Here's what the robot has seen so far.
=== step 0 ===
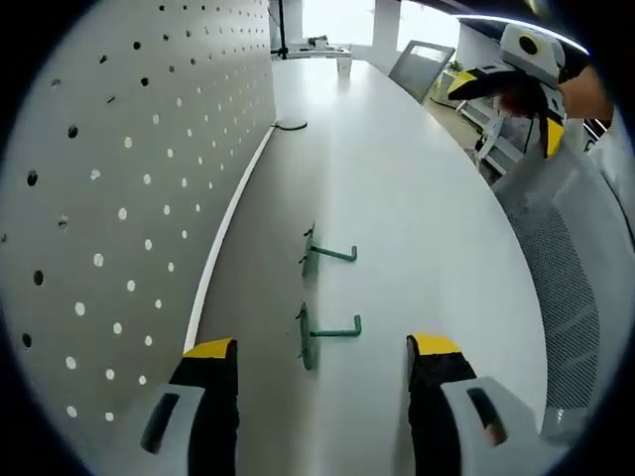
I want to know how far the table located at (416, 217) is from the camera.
7.9 inches.
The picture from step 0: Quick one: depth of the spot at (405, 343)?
5.2 inches.
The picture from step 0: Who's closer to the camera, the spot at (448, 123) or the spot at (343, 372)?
The spot at (343, 372).
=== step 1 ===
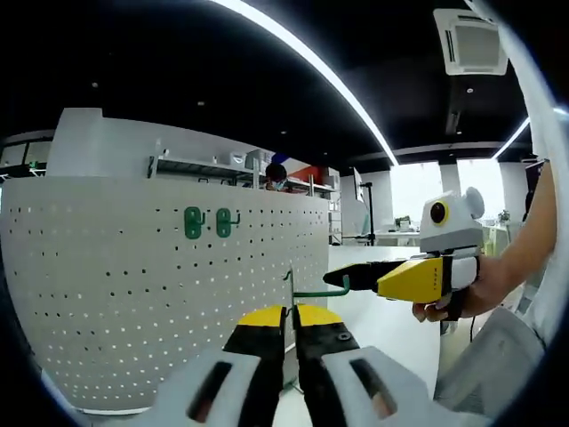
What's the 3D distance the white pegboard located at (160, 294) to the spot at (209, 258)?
3.6 inches.
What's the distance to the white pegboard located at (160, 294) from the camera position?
7.6 inches.
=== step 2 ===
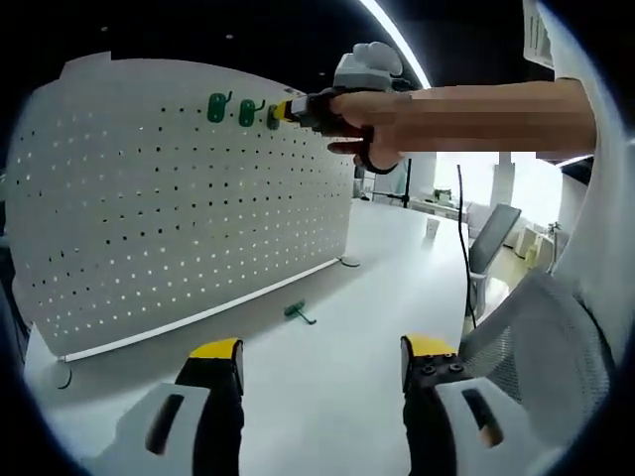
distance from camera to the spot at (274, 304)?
14.2 inches.
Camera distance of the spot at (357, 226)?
38.3 inches.
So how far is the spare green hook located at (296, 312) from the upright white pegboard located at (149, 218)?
10.6 inches.
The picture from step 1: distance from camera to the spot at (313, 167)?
185.4 inches.
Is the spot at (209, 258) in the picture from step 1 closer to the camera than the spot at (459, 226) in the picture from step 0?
No.
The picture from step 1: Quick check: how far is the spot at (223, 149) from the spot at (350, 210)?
145.1 inches.
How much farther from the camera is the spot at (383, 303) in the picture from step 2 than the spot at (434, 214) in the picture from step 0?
7.5 inches.
